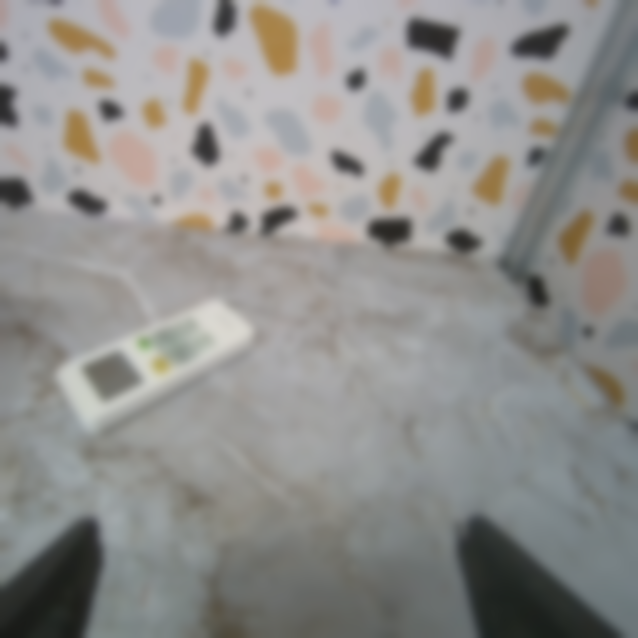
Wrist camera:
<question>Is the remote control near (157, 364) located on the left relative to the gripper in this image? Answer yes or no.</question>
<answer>Yes.</answer>
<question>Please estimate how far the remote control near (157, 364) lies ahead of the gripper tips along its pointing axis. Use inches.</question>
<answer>5.9 inches.</answer>
